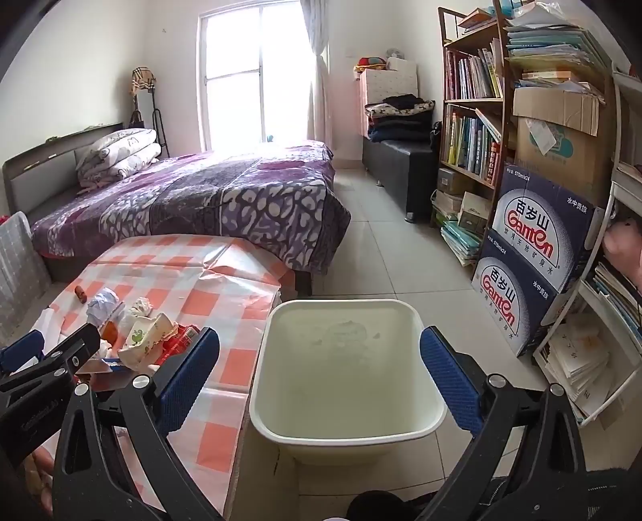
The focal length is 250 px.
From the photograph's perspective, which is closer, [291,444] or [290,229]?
[291,444]

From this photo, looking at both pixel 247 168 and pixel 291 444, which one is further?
pixel 247 168

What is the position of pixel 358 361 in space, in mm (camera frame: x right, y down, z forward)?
(73, 193, 446)

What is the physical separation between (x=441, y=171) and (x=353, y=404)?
105.4 centimetres

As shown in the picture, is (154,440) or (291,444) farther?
(291,444)

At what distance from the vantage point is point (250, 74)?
6.661 feet

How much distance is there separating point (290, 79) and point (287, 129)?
586mm

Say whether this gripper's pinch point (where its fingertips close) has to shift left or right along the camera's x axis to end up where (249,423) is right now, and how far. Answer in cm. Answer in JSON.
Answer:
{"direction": "left", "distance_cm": 8.0}

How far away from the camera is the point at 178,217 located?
624mm

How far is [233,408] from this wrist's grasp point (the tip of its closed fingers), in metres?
0.191

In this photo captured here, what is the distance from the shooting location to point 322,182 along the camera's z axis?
679 millimetres

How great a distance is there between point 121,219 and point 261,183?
518 millimetres

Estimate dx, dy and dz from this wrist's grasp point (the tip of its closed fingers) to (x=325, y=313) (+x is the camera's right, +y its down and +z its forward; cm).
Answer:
(0.6, 4.6, 25.7)

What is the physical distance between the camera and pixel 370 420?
40.5cm

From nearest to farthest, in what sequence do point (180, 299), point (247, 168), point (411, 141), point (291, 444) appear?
point (291, 444) → point (180, 299) → point (247, 168) → point (411, 141)

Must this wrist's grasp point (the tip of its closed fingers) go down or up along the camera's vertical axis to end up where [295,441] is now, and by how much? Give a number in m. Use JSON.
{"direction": "down", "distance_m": 0.142}

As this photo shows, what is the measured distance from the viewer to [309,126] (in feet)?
7.263

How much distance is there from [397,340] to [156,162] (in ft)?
7.769

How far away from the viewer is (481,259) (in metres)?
0.745

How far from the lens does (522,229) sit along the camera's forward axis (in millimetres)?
529

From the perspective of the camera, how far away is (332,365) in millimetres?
453

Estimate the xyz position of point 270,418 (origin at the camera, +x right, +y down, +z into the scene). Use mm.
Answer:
(-65, 200, 266)

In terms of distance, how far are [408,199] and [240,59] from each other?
7.918ft

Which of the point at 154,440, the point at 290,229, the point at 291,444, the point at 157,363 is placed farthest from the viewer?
the point at 290,229

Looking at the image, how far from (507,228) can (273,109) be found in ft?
8.254

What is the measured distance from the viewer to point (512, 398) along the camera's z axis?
0.050m

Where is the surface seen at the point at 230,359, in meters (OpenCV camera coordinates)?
(-0.118, 0.128, 0.289)
